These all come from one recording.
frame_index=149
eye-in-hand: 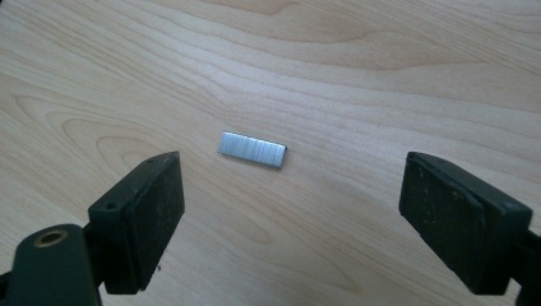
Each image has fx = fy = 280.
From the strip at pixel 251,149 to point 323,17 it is 89 millimeters.
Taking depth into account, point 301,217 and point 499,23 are 147 millimeters apart.
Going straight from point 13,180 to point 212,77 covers 148 millimeters.
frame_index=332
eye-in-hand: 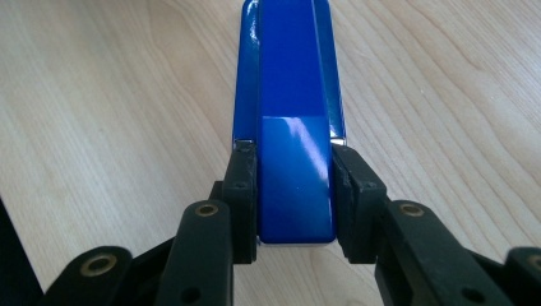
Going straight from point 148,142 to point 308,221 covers 105 millimeters.
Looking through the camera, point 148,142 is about 151 millimeters away.
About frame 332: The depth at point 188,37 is 162 millimeters.
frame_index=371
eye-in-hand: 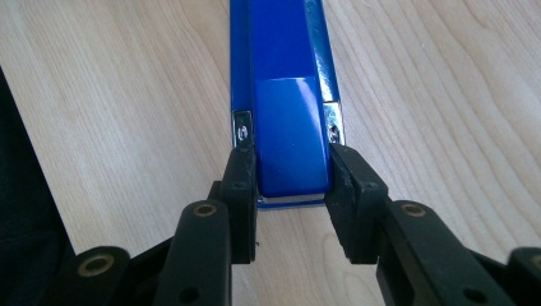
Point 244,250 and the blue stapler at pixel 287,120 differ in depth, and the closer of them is point 244,250.
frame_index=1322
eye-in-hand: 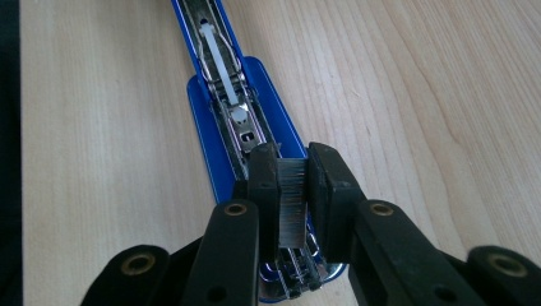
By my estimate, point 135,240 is 154 millimeters from the camera.
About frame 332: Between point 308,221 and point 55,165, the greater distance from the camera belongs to point 55,165.
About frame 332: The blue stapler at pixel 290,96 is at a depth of 96 millimeters.
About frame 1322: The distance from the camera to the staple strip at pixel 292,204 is 96 millimeters.
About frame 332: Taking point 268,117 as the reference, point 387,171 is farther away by 48 millimeters.
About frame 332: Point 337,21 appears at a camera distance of 158 millimeters.
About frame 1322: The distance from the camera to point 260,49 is 179 millimeters.
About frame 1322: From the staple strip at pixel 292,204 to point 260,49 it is 119 millimeters.
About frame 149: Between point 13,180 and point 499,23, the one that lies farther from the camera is point 13,180.
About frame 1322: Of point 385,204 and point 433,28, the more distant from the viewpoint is point 433,28.
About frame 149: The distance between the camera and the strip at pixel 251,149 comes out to 149 millimeters.
